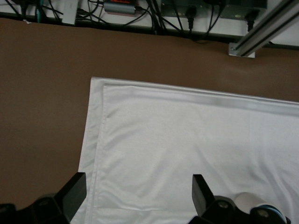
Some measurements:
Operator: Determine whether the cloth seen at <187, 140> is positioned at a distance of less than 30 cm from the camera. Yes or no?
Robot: No.
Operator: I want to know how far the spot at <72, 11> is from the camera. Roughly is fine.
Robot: Roughly 56 cm.
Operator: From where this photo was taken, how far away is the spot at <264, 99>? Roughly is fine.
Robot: Roughly 54 cm.
